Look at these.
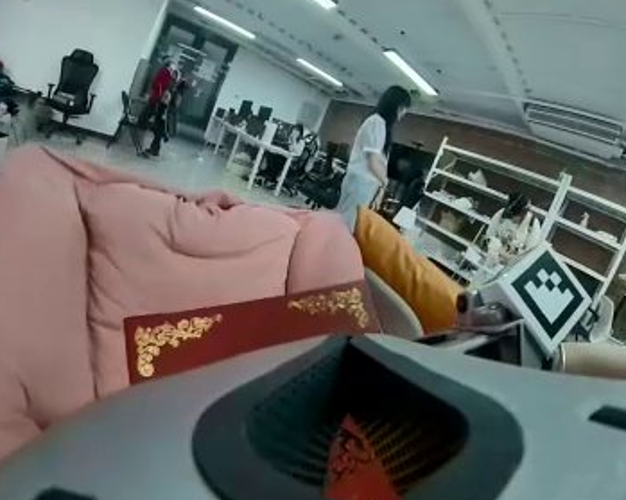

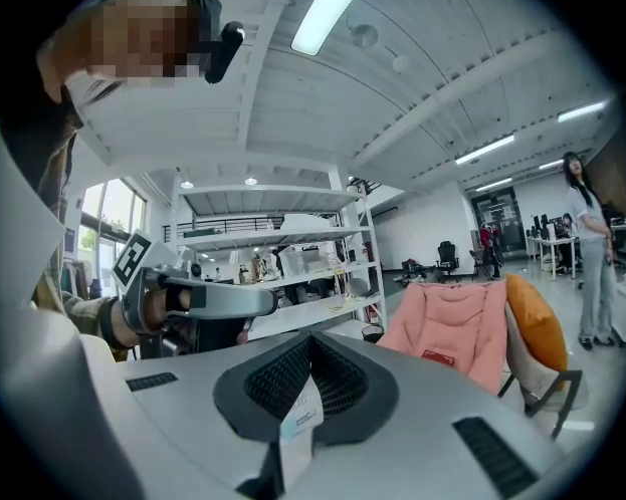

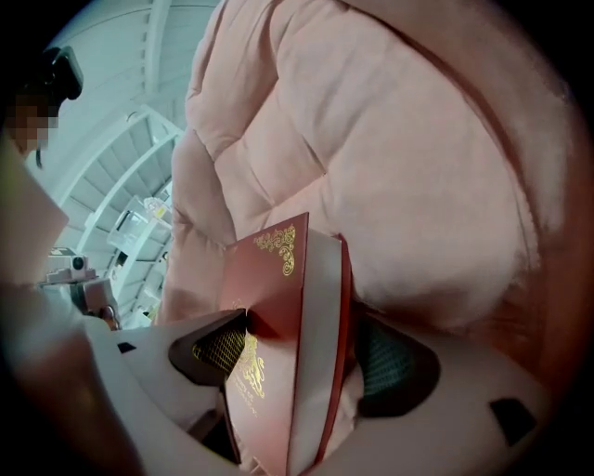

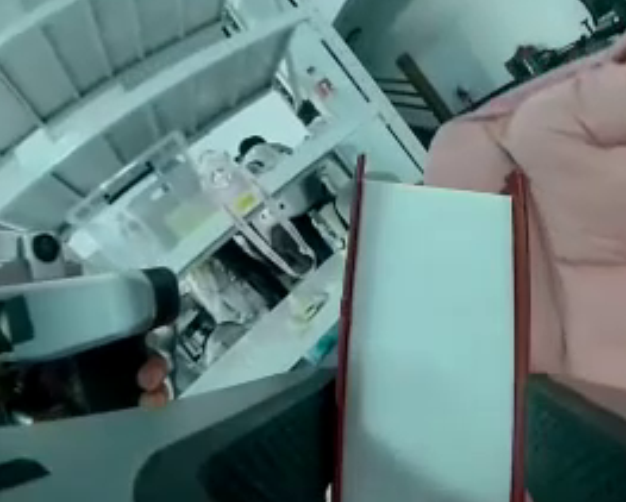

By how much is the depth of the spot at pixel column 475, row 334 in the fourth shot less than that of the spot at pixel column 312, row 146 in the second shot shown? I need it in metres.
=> 2.08
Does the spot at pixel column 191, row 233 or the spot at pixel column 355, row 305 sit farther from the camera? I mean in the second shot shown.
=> spot at pixel column 355, row 305
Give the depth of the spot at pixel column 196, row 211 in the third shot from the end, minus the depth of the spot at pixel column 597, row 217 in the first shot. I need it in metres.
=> -0.96
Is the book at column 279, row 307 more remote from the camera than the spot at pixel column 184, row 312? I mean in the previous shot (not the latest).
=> No.
